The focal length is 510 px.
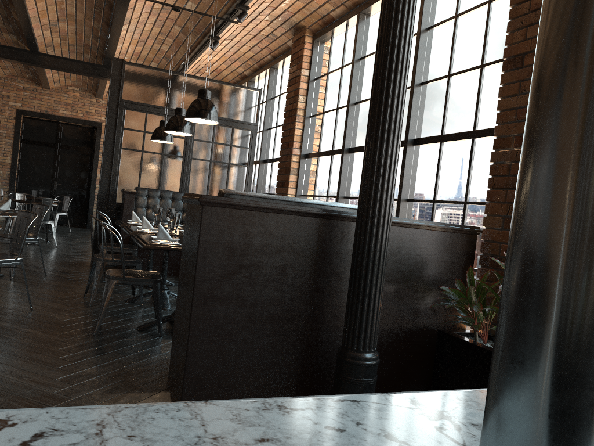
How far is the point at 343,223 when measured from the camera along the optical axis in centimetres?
314

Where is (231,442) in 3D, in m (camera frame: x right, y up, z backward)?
(-0.06, -0.21, -0.49)

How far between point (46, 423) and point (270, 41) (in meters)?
7.95

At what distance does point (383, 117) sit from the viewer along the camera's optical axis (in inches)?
113

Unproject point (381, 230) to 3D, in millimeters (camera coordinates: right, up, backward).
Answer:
(472, -41, -2877)

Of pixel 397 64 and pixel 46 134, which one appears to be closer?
pixel 397 64

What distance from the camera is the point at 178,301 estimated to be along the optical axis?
3.14 meters

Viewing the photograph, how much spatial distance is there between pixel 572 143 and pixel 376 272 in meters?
2.67

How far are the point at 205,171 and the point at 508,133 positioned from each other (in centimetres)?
571

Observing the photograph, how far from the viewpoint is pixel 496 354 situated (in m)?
0.28

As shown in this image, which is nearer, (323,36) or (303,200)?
(303,200)

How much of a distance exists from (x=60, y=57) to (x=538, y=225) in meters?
10.9

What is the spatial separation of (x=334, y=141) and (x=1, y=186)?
10.3 m

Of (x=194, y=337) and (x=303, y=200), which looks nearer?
(x=194, y=337)

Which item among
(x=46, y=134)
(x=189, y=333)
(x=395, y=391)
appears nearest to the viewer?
(x=189, y=333)

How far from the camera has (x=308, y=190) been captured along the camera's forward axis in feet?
22.5

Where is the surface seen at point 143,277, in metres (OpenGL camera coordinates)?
(-1.22, -0.44, -4.09)

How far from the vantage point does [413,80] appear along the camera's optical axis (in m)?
4.73

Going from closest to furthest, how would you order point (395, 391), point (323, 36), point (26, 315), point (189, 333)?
point (189, 333), point (395, 391), point (26, 315), point (323, 36)

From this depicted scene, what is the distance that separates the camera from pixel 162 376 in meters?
3.23

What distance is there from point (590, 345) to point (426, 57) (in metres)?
4.85

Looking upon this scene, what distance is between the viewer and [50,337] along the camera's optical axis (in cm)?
376

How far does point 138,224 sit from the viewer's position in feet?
19.7
